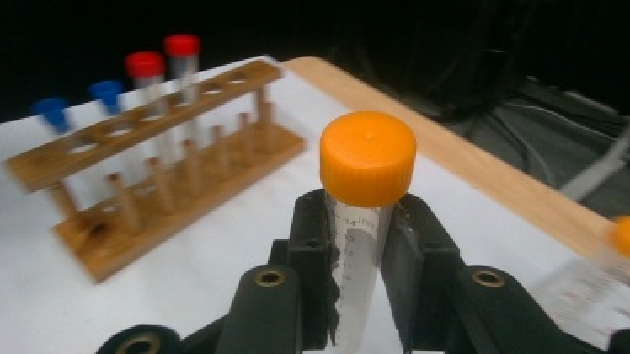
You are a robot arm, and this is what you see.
Operator: If both sat the same distance from one lamp, which of the orange cap located at <368, 144> or the wooden tube rack located at <110, 231> would cast the smaller shadow?
Robot: the orange cap
Operator: Suppose the right arm holds the orange cap located at <368, 144> and the left arm holds the wooden tube rack located at <110, 231>, each across its width. Which arm has its fingers farther apart, right arm or left arm?
Robot: left arm
